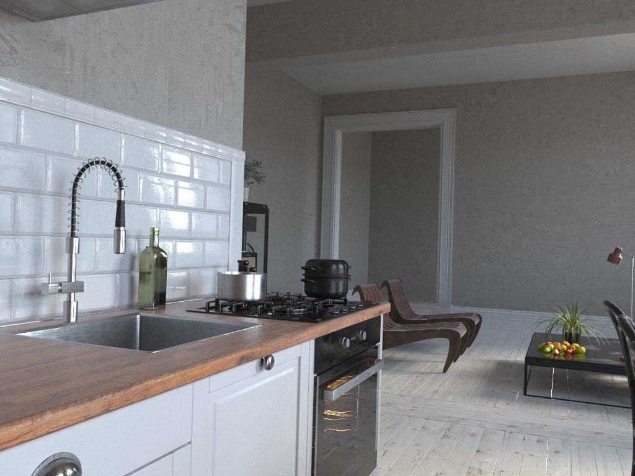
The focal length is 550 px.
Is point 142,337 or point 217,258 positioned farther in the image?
point 217,258

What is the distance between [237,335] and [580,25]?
3849mm

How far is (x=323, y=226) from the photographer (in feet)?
26.7

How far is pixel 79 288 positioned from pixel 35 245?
171mm

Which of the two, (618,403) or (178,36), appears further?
(618,403)

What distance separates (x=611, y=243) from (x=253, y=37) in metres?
4.84

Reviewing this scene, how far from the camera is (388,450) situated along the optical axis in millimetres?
2921

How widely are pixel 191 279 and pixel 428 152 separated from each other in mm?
8245

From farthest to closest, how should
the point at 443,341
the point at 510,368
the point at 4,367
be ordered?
1. the point at 443,341
2. the point at 510,368
3. the point at 4,367

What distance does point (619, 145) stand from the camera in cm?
672

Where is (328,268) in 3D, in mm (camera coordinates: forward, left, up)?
(2058, 48, -113)

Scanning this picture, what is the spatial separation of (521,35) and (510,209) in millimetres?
3210

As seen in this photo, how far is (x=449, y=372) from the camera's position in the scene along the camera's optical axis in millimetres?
4761

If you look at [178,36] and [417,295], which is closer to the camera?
[178,36]

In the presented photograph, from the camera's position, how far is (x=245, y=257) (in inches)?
205

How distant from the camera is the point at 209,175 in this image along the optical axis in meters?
2.32

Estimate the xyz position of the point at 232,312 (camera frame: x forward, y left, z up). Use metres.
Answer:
(1.83, 0.36, -0.25)

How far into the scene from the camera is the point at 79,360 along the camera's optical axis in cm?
108

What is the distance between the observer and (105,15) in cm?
184

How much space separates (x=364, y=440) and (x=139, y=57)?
1.64 m

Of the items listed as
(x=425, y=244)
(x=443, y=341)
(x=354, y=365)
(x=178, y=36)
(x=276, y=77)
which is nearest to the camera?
(x=354, y=365)

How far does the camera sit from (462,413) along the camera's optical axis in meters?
3.61

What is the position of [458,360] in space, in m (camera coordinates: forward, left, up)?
(5.29, -1.13, -1.18)
